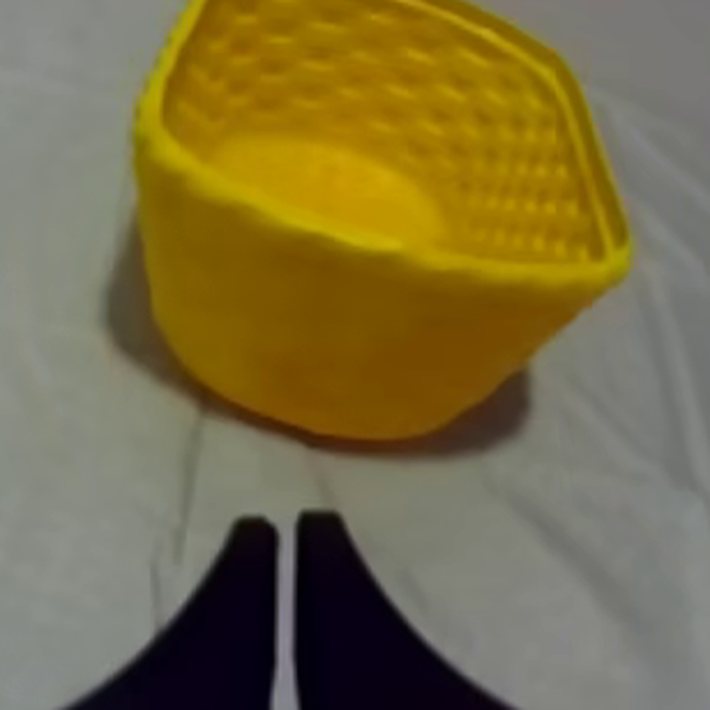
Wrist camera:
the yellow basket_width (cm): 16.0
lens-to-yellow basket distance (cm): 45.7
